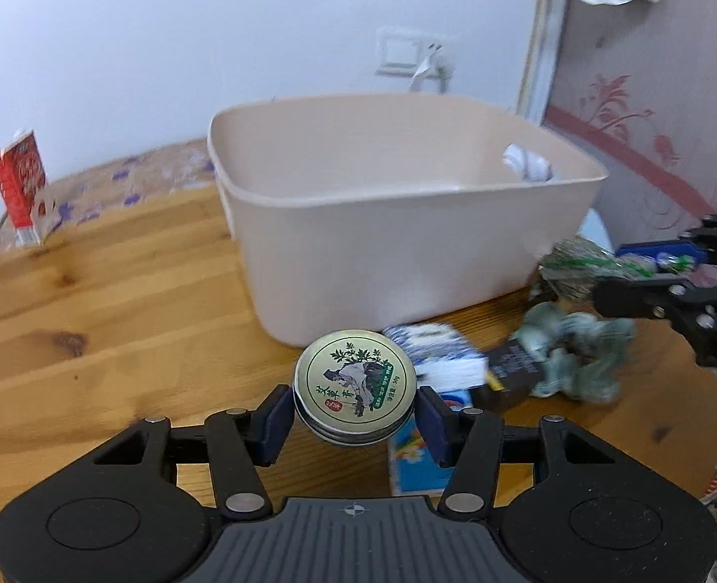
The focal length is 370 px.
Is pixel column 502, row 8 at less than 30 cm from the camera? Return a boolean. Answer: False
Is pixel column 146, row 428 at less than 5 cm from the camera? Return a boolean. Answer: False
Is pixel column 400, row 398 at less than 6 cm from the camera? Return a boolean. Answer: False
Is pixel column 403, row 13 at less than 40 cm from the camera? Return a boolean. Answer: False
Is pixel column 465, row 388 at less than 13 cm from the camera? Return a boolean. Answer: False
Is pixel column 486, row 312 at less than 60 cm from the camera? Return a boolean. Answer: True
